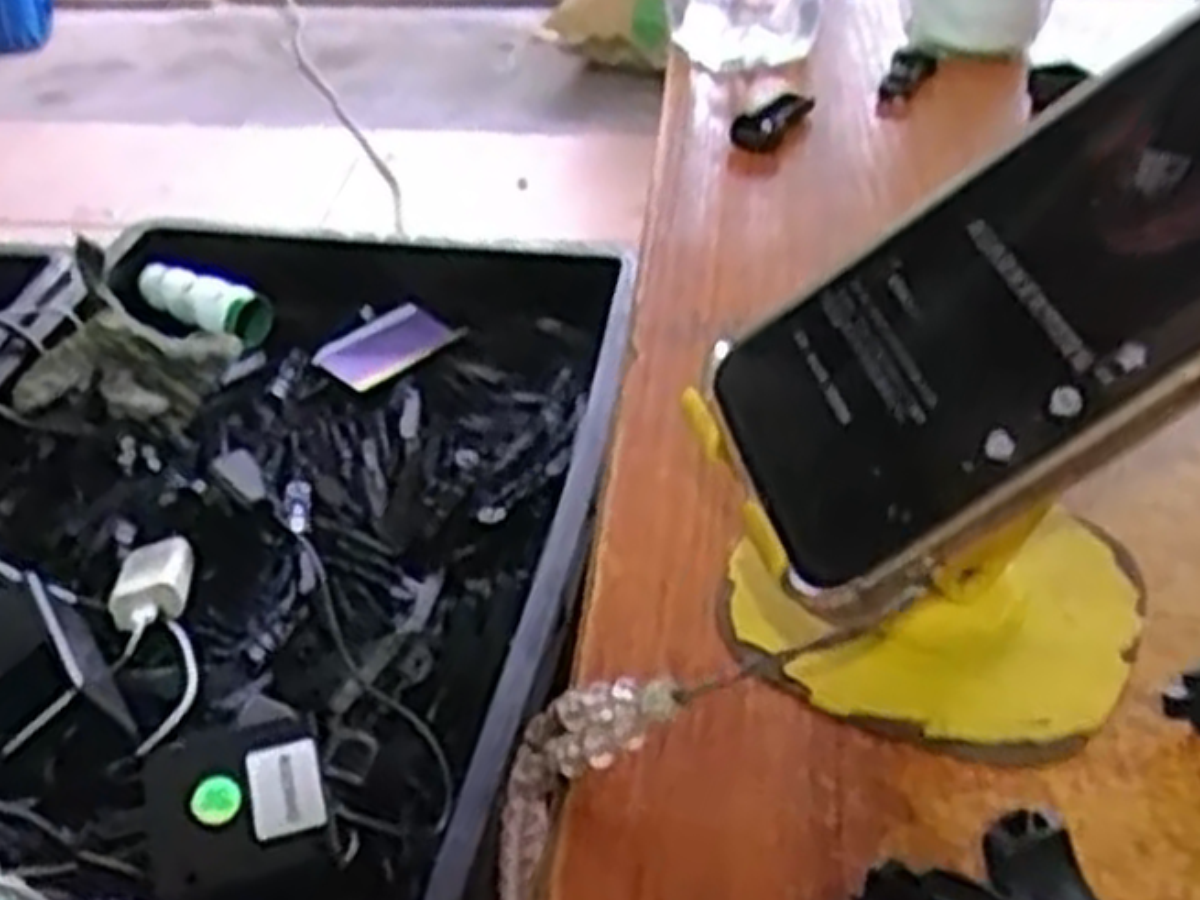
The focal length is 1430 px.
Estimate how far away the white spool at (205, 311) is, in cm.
107.5
